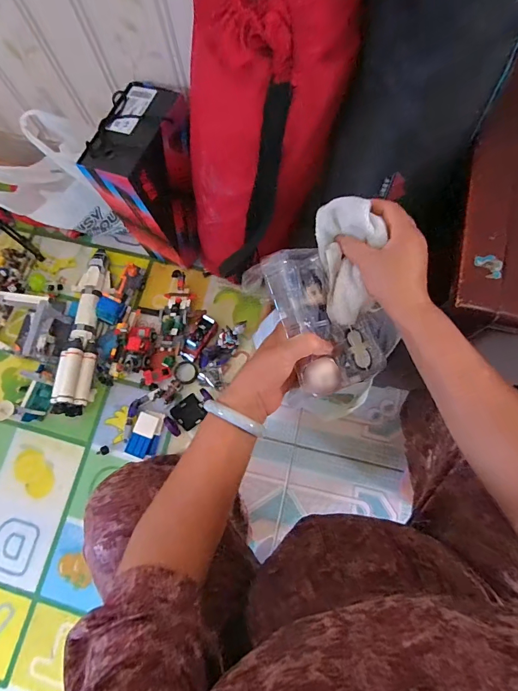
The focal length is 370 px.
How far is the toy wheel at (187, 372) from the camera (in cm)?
90.1
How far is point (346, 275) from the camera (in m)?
0.408
